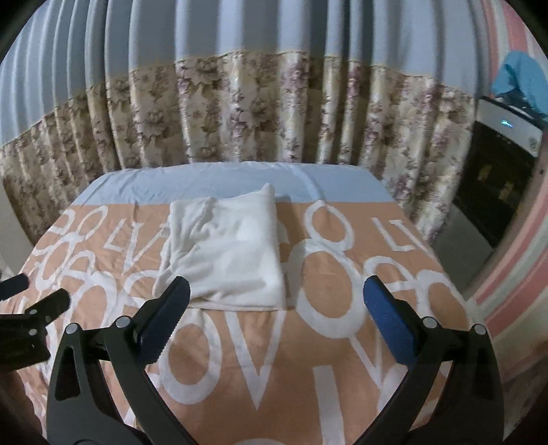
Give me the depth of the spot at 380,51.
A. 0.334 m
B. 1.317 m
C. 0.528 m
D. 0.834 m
C
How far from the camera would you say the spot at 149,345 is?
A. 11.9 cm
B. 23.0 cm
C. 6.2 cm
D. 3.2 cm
C
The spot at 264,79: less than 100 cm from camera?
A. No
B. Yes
B
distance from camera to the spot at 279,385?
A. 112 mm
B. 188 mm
B
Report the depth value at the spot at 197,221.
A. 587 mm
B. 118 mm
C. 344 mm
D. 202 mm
C
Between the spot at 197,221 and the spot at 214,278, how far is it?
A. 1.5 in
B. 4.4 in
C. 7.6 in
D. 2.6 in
B
